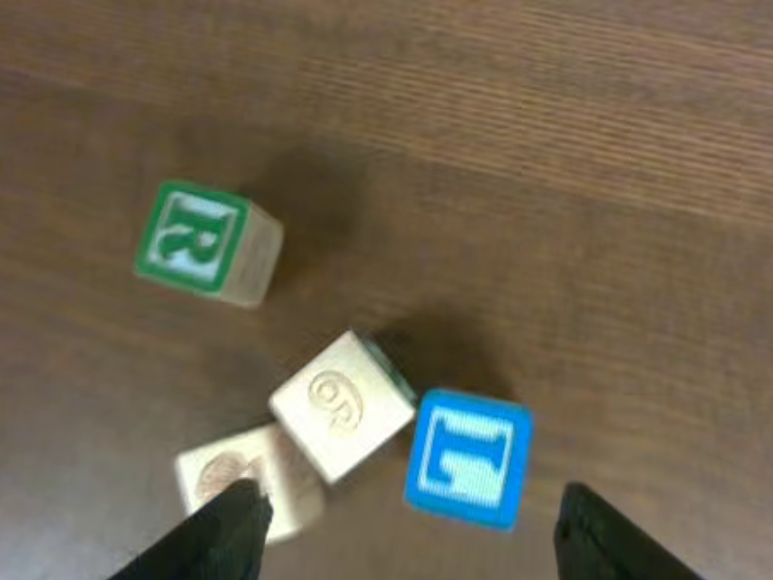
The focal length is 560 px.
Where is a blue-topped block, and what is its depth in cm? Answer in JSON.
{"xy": [474, 430], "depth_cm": 14.7}
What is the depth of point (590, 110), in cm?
18.6
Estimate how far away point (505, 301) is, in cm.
18.2
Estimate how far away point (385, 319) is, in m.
0.185
